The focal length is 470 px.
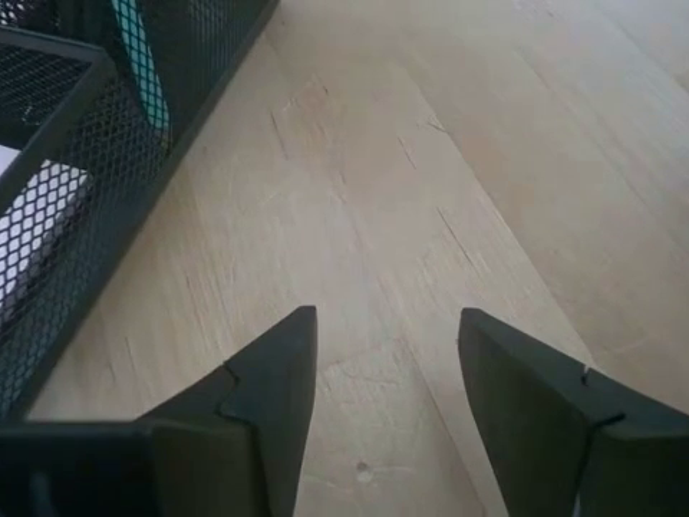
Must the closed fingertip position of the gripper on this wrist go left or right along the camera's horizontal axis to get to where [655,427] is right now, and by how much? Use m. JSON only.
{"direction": "right", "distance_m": 0.026}

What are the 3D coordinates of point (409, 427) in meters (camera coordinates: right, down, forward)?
(0.018, 0.047, 0.130)

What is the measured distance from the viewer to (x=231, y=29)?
197 mm

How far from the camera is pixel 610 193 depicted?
16.3 centimetres

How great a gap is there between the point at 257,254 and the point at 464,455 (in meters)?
0.090

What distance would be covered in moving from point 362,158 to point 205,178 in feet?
0.196

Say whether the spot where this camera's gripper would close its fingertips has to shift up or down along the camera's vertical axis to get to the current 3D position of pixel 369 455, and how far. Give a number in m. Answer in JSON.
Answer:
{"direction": "down", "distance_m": 0.035}

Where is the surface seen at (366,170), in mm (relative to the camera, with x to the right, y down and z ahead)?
(8, -33, 175)

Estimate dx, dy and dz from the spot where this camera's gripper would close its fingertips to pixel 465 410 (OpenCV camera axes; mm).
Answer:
(22, 24, 23)

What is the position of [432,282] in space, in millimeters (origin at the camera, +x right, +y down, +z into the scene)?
(29, 8, 151)

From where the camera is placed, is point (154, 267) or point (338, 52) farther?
point (338, 52)

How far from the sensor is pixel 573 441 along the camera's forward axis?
6.3 cm

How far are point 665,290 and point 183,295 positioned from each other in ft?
0.509

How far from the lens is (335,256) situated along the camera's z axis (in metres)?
0.158

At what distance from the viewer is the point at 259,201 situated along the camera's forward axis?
0.560 ft

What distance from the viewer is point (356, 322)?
0.146m

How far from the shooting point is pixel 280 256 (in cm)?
16.0

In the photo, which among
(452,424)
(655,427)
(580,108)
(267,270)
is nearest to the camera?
(655,427)

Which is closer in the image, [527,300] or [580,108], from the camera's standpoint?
[527,300]

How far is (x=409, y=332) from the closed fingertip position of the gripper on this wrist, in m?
0.036

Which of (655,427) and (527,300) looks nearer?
(655,427)

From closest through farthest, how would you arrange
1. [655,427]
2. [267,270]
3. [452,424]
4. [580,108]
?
[655,427], [452,424], [267,270], [580,108]

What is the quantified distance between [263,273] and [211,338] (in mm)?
27

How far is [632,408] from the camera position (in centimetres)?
6.1

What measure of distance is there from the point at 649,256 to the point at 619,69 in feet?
0.295

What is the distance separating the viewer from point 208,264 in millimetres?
160

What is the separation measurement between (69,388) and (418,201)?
0.418 feet
